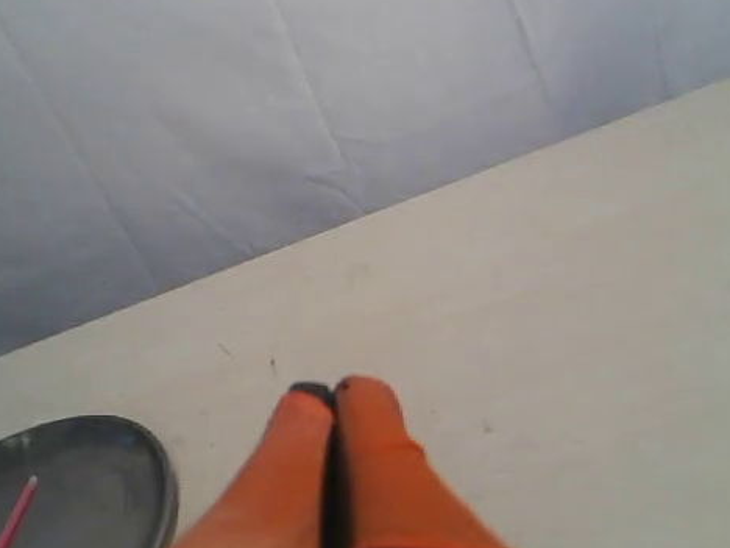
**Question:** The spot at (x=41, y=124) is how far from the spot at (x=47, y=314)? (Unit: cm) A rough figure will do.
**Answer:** Approximately 25 cm

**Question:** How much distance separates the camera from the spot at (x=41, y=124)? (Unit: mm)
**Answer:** Approximately 767 mm

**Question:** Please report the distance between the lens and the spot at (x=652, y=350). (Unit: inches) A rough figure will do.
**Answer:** Approximately 18 in

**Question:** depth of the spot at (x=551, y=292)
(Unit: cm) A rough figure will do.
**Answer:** Approximately 54 cm

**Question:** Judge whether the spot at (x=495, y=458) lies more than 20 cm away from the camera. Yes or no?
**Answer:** Yes

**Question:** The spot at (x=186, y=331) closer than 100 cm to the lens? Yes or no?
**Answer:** Yes

